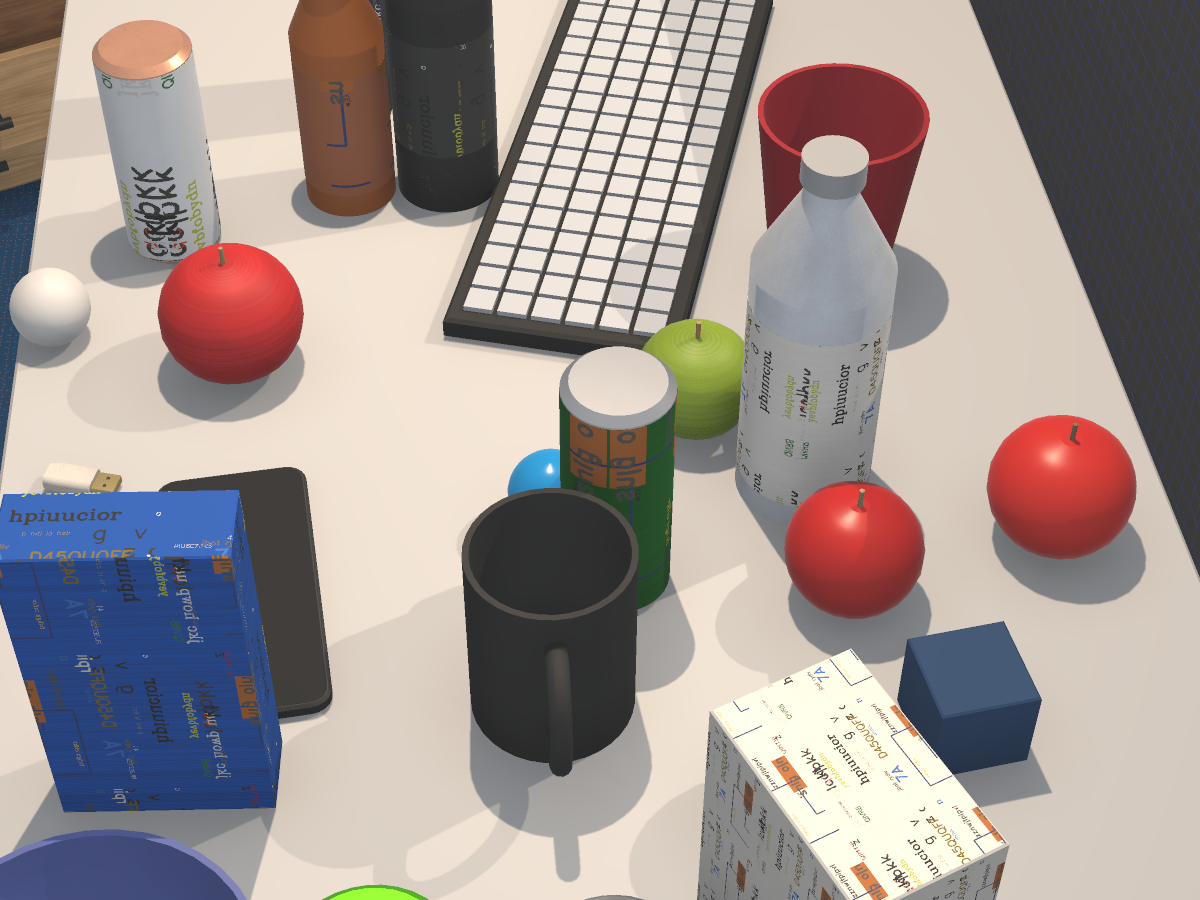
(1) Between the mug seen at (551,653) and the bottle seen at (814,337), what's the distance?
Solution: 198 mm
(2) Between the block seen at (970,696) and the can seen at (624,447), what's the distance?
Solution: 188 mm
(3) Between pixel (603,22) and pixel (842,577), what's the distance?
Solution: 508 mm
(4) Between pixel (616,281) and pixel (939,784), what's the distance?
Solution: 496 mm
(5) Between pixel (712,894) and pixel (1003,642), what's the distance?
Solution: 206 mm
